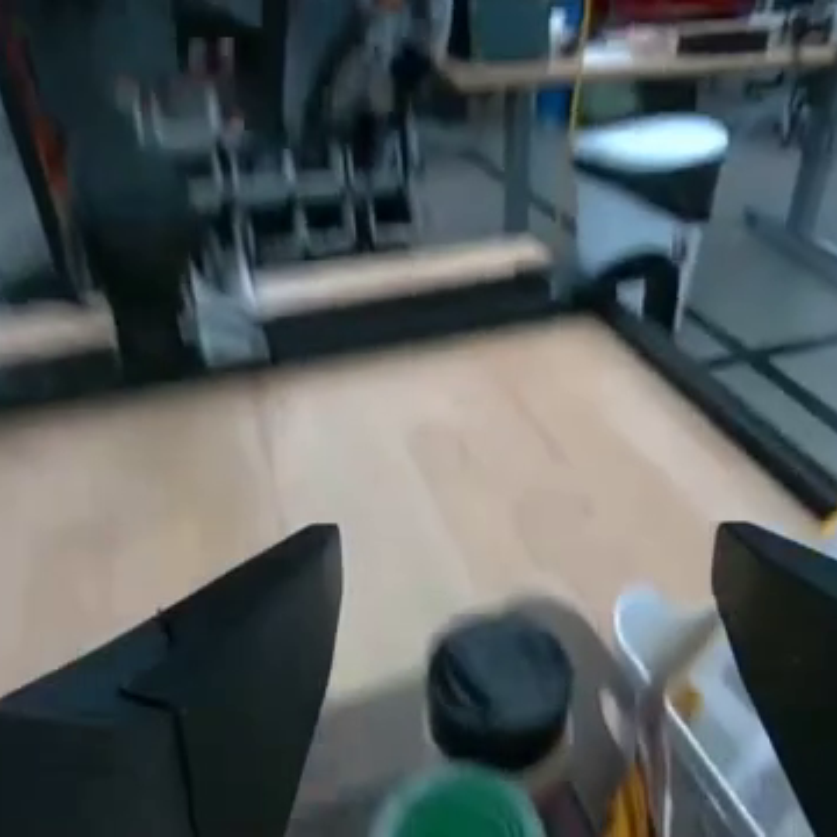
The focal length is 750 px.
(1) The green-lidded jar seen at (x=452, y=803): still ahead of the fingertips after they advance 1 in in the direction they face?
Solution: Yes.
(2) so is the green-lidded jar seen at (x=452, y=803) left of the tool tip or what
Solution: Yes.
